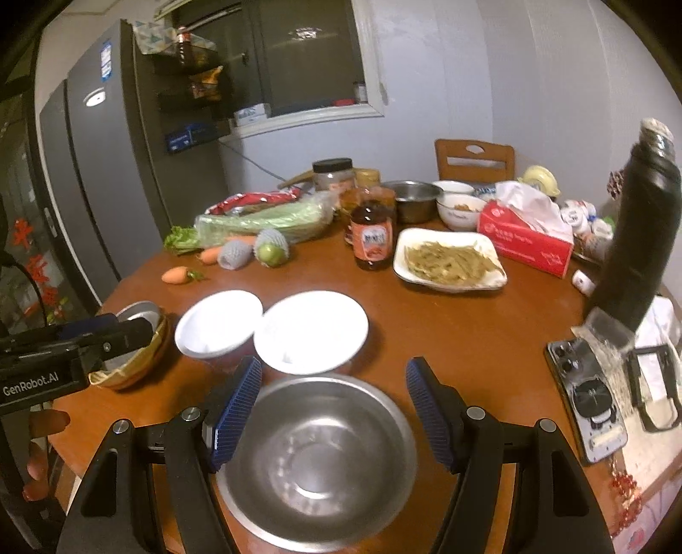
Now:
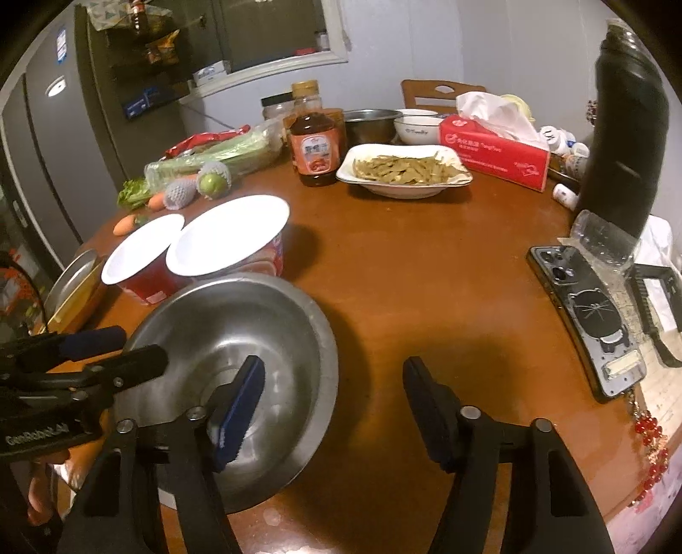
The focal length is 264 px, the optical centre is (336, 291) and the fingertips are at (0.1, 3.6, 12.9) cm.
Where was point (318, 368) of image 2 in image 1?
[401, 459]
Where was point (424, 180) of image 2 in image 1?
[466, 277]
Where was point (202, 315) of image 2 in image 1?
[294, 403]
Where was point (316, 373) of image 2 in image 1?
[398, 463]
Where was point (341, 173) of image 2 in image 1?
[396, 265]
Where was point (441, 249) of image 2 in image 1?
[478, 346]
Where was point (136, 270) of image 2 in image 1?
[221, 352]
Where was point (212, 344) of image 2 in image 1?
[297, 425]
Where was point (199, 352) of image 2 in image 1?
[284, 429]
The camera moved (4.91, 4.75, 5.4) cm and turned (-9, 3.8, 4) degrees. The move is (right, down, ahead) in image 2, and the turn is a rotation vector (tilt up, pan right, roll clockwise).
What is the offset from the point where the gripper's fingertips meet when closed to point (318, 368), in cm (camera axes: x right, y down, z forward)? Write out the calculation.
Match in image 1: (401, 459)
Lens distortion: too large to triangulate
Depth: about 12.1 cm
Right of the camera = (x - centre x) * depth / focal length = (318 - 336) * 12.1 / 264 = -0.8 cm
Down from the camera = (y - centre y) * depth / focal length = (368 - 291) * 12.1 / 264 = 3.5 cm
From the fingertips = (right, down, depth) - fingertips = (-0.8, 3.5, 12.1) - (0.1, 3.6, 12.9) = (-0.9, -0.1, -0.8) cm
Would the fingertips close on that exact spot? yes
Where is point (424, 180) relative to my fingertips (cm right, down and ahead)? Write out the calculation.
Match in image 1: (466, 277)
Lens distortion: too large to triangulate
Depth: about 28.5 cm
Right of the camera: about 10.6 cm
Down from the camera: about -13.3 cm
From the fingertips = (right, down, depth) - fingertips = (10.6, -13.3, 28.5) - (0.1, 3.6, 12.9) = (10.5, -16.9, 15.6) cm
Would the fingertips close on that exact spot? no
